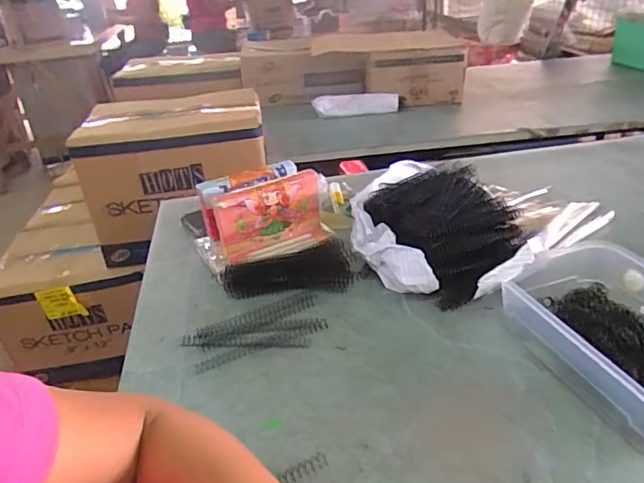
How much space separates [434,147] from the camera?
5.118 ft

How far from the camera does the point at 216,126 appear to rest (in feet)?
4.46

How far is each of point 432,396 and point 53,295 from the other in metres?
1.34

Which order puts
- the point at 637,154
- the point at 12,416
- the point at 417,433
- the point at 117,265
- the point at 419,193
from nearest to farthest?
1. the point at 12,416
2. the point at 417,433
3. the point at 419,193
4. the point at 637,154
5. the point at 117,265

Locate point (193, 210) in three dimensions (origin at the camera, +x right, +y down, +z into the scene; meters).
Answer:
(-0.233, -0.056, 0.904)

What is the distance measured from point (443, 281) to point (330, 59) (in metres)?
1.56

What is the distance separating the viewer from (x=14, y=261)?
158.9 centimetres

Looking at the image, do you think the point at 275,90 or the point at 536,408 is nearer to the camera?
the point at 536,408

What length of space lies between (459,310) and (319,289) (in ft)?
0.59

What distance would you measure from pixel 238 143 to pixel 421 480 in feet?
3.49

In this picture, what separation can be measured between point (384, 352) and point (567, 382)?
0.18 meters

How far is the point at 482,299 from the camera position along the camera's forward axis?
619 millimetres

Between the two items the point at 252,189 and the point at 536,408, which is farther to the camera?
the point at 252,189

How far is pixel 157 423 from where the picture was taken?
316mm

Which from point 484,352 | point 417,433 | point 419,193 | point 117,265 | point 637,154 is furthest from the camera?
point 117,265

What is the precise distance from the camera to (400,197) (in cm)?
65.0

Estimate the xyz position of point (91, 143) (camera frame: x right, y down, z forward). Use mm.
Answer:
(-591, -250, 1283)

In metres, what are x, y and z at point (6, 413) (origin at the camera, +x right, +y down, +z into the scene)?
(-0.161, 0.088, 0.253)

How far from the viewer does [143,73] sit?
226.9 cm

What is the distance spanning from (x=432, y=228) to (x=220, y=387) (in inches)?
12.02

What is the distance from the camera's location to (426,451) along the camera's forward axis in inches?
17.40

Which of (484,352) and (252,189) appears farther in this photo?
(252,189)

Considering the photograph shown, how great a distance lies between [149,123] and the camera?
55.96 inches
